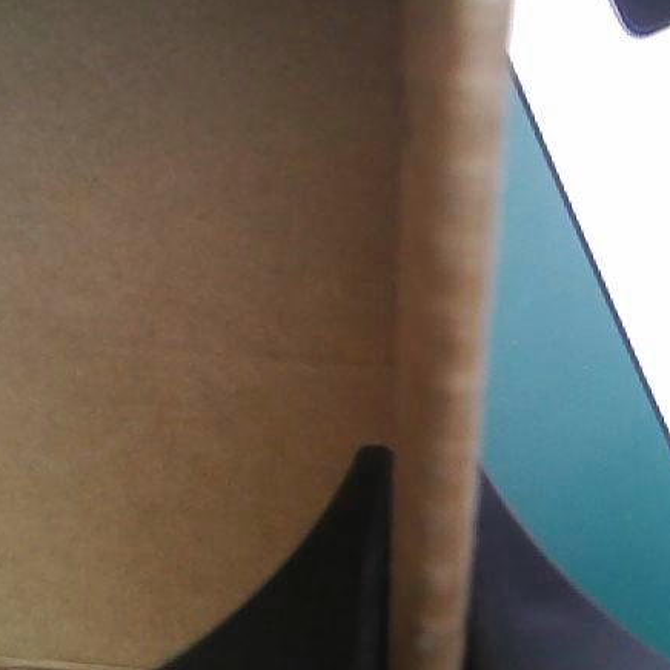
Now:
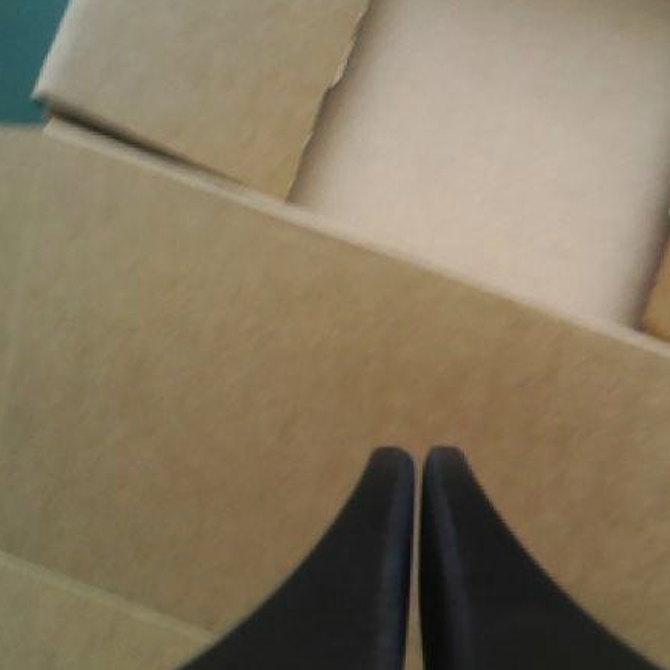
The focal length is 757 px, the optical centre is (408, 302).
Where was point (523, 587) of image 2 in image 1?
on the gripper
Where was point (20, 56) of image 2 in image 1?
out of view
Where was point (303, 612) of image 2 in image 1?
on the gripper
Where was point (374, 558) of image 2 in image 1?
on the gripper
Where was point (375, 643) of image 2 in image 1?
on the gripper
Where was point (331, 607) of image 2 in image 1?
on the gripper
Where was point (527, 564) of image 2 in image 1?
on the gripper
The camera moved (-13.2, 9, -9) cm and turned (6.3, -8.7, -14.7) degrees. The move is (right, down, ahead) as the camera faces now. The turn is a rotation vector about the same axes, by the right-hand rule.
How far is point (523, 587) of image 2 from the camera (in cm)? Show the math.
Same point in image 1: it moves with the camera, so can't triangulate
Depth by eye ≈ 8.0 cm
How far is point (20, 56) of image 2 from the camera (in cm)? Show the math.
Same point in image 1: out of view, so can't triangulate
Depth by eye ≈ 35.8 cm
